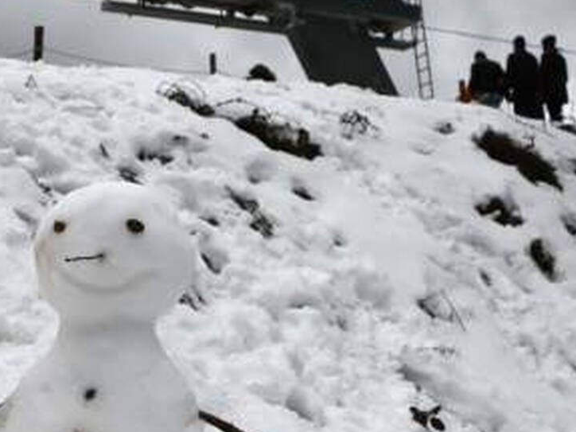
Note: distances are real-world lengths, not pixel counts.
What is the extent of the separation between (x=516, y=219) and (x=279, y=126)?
1.88 m

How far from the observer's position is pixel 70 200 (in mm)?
2040

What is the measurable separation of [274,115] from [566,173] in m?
2.73

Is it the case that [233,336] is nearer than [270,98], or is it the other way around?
[233,336]

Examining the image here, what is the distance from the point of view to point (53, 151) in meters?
5.65

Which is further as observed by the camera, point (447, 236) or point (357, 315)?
point (447, 236)

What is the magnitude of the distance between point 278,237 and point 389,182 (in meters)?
1.55

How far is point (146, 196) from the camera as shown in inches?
81.1

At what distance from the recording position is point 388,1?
16.7 m

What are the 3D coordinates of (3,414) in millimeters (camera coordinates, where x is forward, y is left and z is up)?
(2011, 566, -395)

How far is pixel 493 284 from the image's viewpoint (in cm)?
636

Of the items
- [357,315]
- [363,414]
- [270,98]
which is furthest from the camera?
[270,98]

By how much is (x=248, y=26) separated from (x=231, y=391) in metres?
12.0

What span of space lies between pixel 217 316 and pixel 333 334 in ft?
2.13

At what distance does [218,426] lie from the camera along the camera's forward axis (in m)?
2.22

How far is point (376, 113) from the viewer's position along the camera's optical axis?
8.40 m

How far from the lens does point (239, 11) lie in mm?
15631

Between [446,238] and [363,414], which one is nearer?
[363,414]

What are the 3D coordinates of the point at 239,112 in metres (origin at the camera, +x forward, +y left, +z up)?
(7.40, 0.36, 0.77)

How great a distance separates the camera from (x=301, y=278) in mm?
5401

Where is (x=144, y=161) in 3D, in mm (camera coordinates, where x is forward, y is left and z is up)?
(6109, 879, 332)

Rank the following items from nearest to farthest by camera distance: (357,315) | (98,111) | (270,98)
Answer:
1. (357,315)
2. (98,111)
3. (270,98)

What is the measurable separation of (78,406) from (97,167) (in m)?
3.94
